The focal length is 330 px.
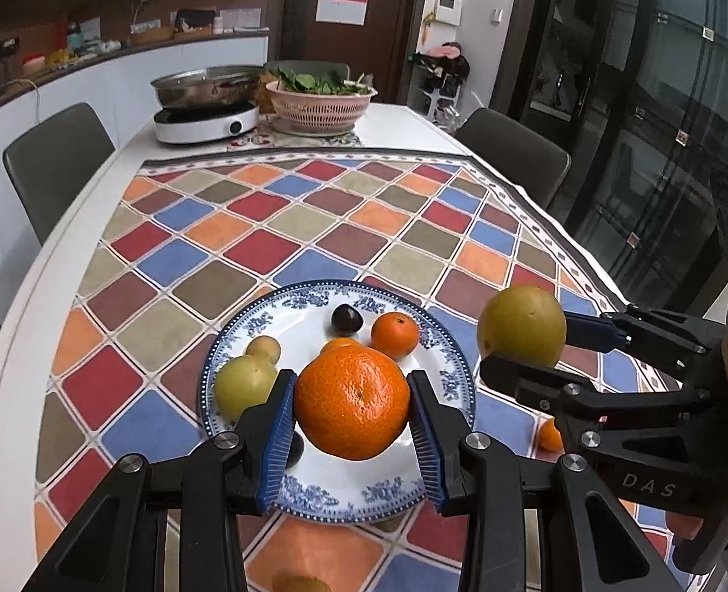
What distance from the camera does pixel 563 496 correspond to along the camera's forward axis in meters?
0.056

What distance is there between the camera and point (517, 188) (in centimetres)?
62.2

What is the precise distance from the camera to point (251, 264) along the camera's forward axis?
34.7 cm

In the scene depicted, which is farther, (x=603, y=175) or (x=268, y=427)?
(x=603, y=175)

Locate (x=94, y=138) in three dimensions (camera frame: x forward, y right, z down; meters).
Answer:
(0.579, -0.698, -0.414)

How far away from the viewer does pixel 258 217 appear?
41.4 cm

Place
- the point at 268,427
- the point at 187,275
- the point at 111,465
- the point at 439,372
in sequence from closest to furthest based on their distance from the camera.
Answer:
the point at 268,427 < the point at 111,465 < the point at 439,372 < the point at 187,275

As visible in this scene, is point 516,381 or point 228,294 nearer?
point 516,381

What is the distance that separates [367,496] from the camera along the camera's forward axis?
19.1 centimetres

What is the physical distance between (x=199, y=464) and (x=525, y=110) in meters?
2.128

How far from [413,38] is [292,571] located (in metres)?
2.476

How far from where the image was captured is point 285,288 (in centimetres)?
30.8

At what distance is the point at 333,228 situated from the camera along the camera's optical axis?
1.365 ft

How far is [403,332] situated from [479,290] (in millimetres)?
149

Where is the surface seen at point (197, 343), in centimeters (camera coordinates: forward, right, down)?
(26.6, -14.7, 4.2)

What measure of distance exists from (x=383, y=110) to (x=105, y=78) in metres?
1.439

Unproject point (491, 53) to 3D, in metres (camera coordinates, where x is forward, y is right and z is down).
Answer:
(1.469, 0.770, -1.425)

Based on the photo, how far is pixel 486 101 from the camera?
1.635 meters

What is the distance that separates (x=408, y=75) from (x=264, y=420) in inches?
94.61

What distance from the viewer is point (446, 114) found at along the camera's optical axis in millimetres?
1818

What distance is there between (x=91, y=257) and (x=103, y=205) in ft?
0.479

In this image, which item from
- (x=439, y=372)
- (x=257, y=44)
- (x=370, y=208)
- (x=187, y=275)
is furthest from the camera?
(x=257, y=44)

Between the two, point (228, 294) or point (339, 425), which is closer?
point (339, 425)
